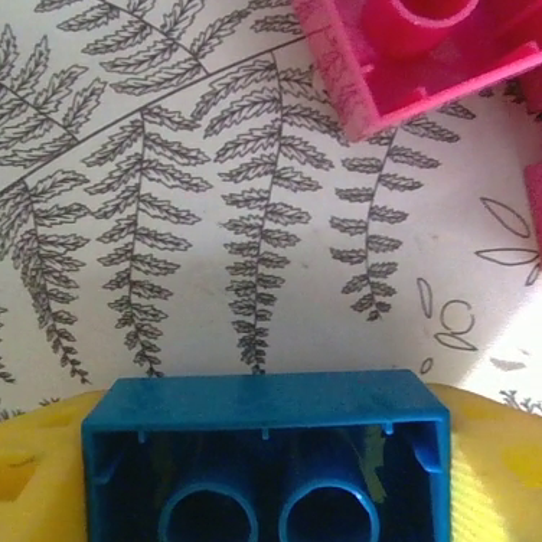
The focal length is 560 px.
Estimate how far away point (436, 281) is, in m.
0.096
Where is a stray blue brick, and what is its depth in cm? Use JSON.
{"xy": [280, 463], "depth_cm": 8.3}
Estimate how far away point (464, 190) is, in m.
0.097
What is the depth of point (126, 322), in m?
0.096
